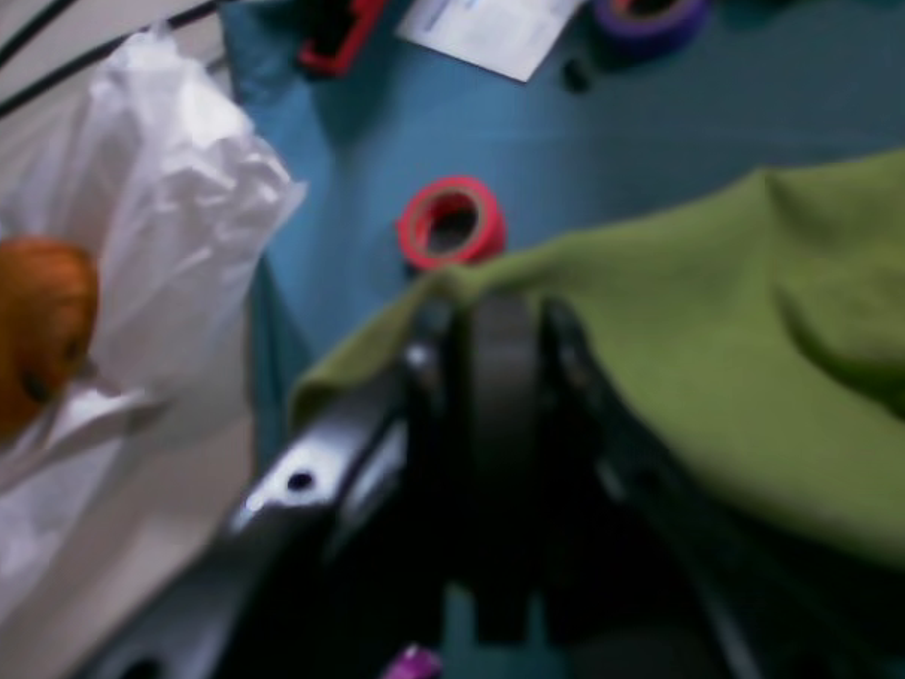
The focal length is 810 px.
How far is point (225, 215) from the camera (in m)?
0.327
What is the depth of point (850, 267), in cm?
29.1
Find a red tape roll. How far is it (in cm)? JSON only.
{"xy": [455, 221], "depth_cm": 37.2}
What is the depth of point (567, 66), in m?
0.383
